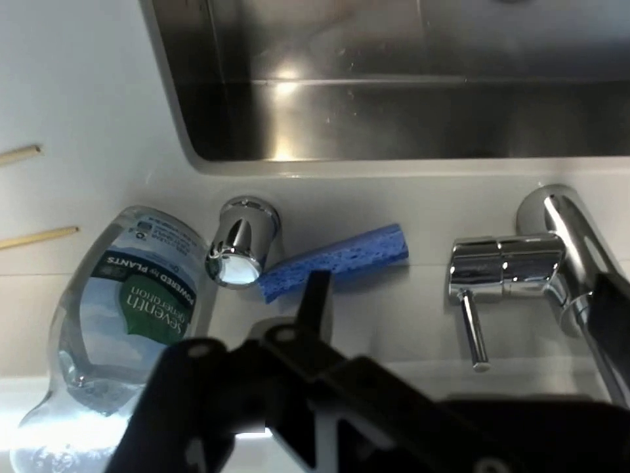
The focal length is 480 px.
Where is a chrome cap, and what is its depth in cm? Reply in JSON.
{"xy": [243, 239], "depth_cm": 35.0}
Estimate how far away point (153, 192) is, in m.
0.368
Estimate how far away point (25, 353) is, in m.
0.364
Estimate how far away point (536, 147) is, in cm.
41.9
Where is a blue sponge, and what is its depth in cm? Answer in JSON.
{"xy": [337, 259], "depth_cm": 34.2}
